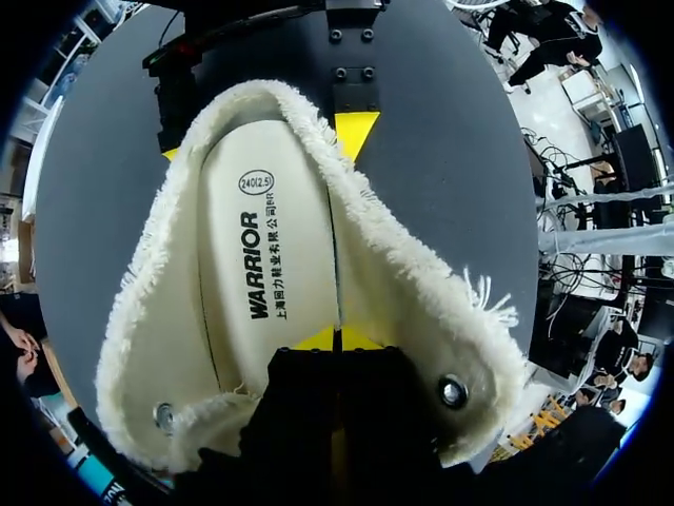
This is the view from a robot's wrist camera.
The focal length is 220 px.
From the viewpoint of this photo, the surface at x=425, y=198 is 0.130 m away.
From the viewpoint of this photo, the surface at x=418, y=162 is 0.129 m away.
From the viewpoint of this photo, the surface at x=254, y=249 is 0.086 m away.
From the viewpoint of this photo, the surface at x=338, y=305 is 0.094 m away.
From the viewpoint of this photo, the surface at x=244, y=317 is 0.085 m away.
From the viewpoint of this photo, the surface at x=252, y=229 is 0.085 m away.
